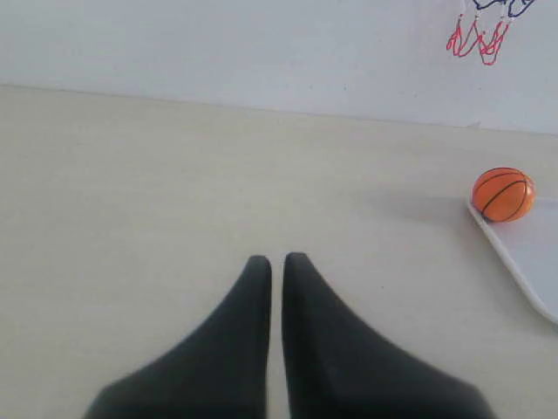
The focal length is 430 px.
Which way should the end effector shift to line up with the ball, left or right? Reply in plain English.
right

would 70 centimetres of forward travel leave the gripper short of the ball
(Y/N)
N.

